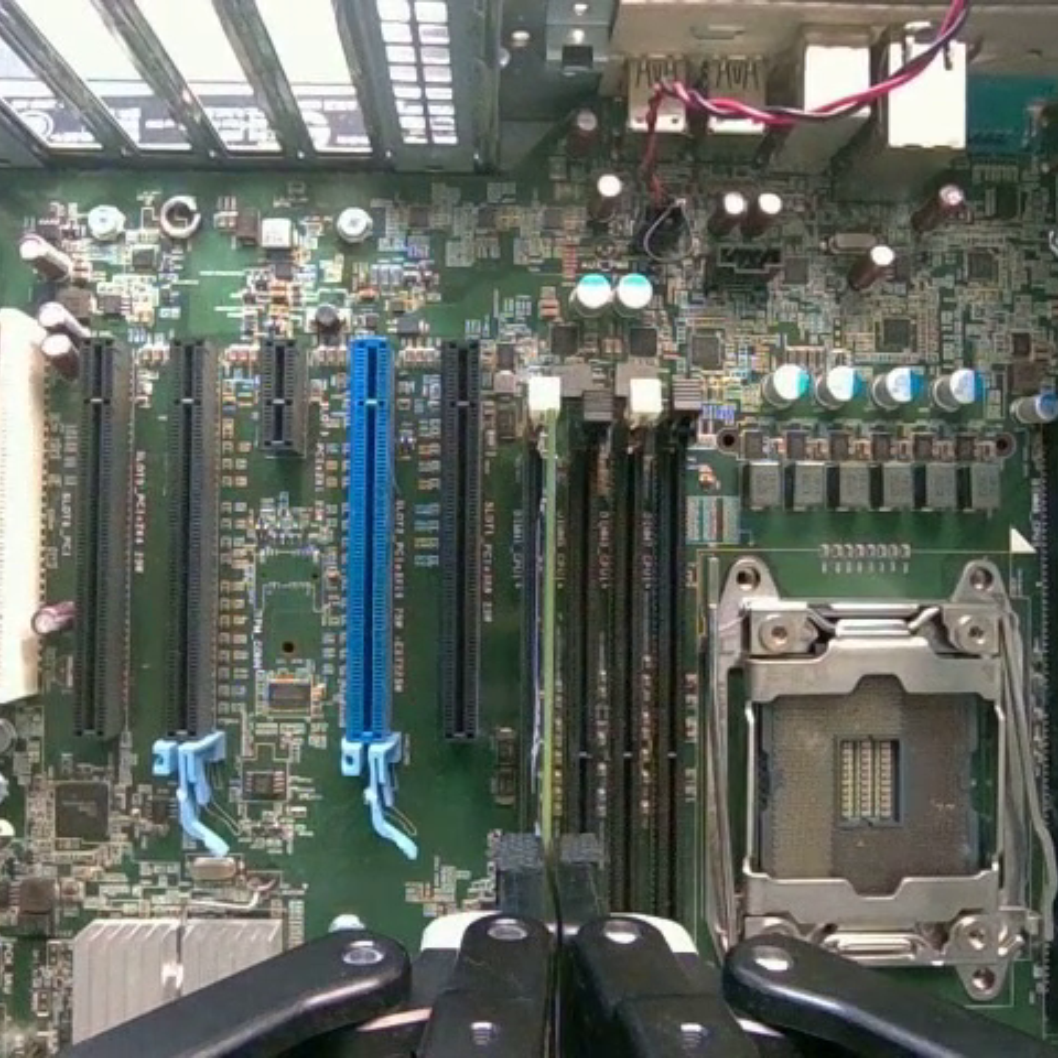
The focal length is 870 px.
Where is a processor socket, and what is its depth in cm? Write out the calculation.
Position in the image: (869, 759)
Endpoints: (737, 778), (1015, 778)
Apparent span = 1015 - 737 = 278 px
Real span ≈ 6.7 cm
Distance from the camera = focal length · real span / apparent span = 870 · 6.7 / 278 = 21.0 cm
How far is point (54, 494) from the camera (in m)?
0.203
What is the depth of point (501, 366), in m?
0.207
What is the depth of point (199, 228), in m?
0.207
